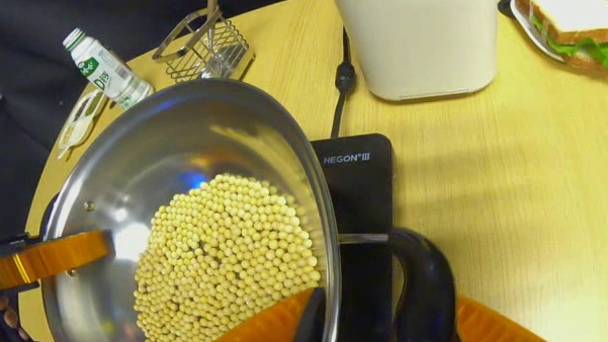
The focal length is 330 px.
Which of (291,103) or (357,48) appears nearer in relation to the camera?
(357,48)

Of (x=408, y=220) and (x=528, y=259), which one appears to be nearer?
(x=528, y=259)

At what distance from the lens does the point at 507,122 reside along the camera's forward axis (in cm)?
24.1

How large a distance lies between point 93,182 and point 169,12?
0.640m

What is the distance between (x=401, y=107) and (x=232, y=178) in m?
0.174

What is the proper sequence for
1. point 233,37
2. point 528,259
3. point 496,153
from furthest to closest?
point 233,37 > point 496,153 > point 528,259

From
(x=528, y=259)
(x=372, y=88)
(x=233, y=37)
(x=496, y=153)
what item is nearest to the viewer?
(x=528, y=259)

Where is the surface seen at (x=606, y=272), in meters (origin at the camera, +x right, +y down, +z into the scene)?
(0.207, 0.090, 0.146)

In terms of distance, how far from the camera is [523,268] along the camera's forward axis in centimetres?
18.2

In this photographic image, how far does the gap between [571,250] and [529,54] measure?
0.768ft

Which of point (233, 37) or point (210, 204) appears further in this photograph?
point (233, 37)

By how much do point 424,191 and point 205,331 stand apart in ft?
0.687

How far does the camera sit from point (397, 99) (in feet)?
0.952

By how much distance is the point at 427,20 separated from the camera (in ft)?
0.658

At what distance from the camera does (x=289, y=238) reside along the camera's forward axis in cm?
21.0

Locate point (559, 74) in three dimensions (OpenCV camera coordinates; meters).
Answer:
(0.247, -0.107, 0.233)

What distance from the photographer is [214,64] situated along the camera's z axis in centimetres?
39.7

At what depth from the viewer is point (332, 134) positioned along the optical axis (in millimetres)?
294

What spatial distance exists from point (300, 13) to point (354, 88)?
0.775 ft

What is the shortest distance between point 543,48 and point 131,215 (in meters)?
0.446

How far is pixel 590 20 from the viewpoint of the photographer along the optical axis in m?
0.186

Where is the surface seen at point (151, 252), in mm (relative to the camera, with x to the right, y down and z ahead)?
(-141, 83, 266)

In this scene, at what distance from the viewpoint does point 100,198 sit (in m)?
0.261
